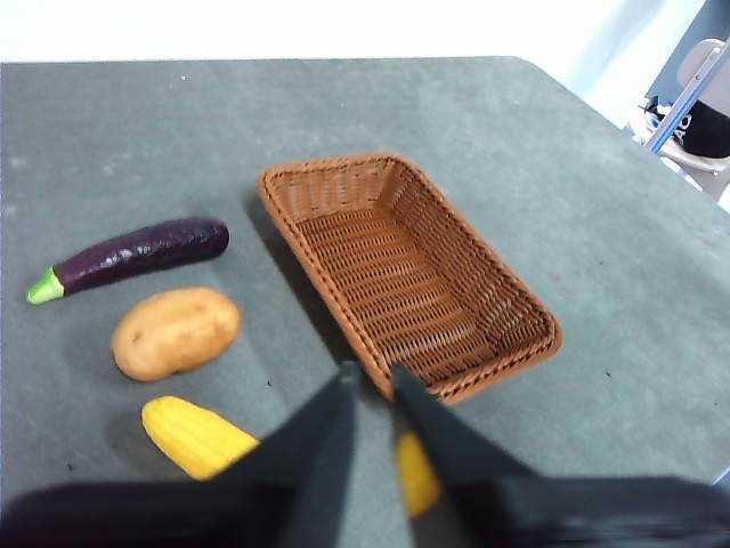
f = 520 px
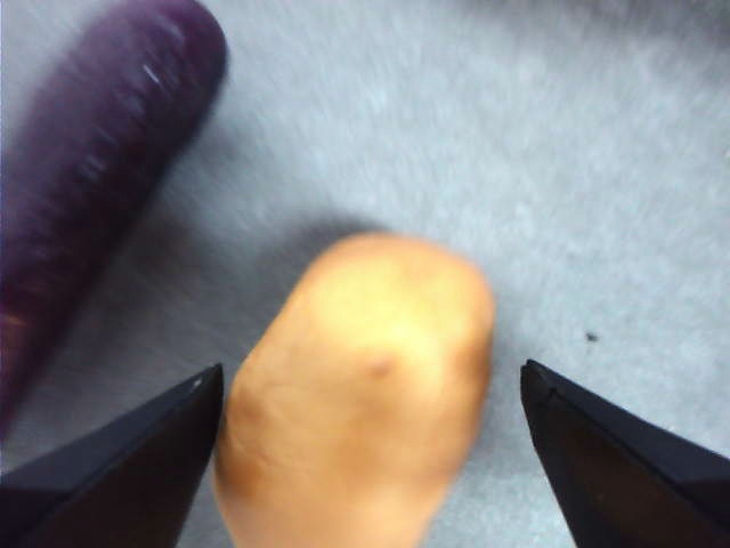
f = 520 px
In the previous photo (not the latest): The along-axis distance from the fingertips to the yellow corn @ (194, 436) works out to 0.168 metres.
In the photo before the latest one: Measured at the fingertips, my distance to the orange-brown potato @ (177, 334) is 0.281 metres.
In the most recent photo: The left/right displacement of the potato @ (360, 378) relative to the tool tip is 0.003 metres left.
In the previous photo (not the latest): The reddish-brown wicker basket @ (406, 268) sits 0.425 metres from the gripper's fingertips.
